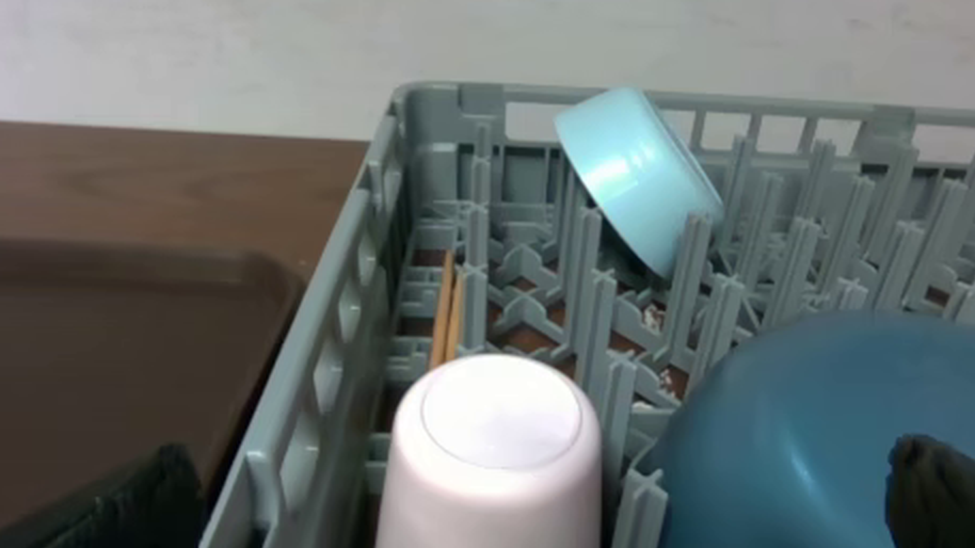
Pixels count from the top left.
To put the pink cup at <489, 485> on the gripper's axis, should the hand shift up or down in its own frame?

down

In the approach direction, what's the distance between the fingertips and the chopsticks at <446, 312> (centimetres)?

25.1

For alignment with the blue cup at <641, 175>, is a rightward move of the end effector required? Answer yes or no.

yes

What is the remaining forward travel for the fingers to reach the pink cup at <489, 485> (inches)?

2.3

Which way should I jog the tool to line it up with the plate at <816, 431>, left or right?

right

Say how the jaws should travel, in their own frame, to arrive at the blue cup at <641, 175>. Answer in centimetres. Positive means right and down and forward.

[5.6, 4.4, 26.8]

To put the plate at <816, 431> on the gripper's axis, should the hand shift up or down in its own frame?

down

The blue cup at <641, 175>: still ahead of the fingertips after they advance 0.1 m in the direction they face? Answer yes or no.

yes

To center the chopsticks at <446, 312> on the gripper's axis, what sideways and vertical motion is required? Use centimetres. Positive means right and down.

[-4.6, 11.5]

